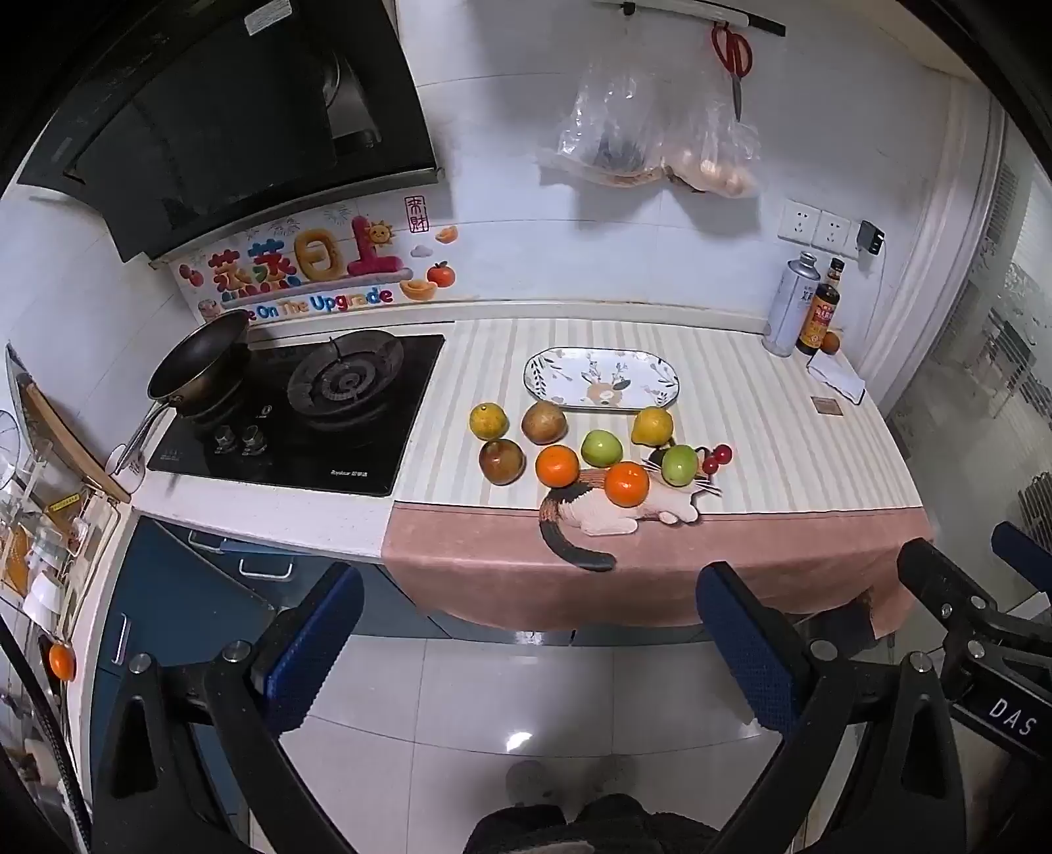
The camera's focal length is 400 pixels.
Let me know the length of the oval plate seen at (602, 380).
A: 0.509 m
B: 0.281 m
B

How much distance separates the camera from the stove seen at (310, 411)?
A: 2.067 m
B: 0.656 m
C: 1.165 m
B

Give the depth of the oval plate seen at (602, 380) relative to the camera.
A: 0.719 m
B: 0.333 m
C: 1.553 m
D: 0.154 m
A

